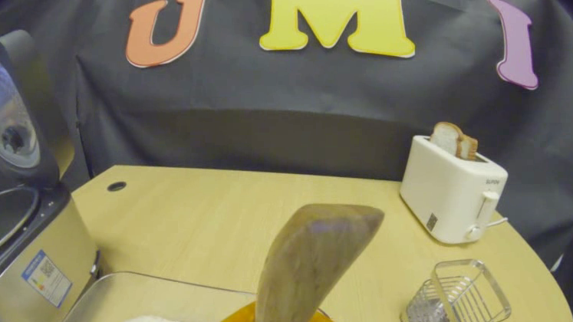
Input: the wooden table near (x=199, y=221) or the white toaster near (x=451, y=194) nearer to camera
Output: white toaster
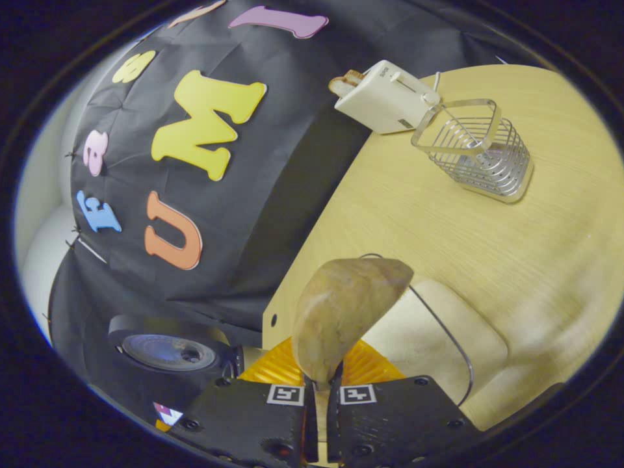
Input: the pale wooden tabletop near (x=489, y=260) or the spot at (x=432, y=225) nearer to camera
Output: pale wooden tabletop near (x=489, y=260)
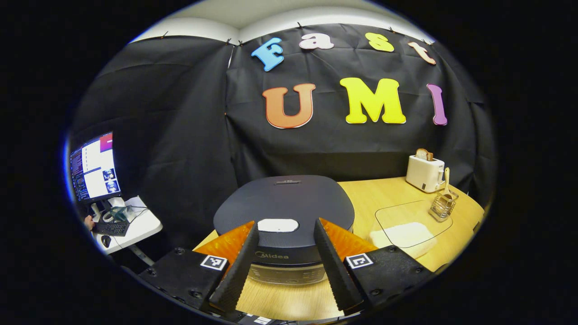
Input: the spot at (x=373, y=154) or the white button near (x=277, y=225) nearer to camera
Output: white button near (x=277, y=225)
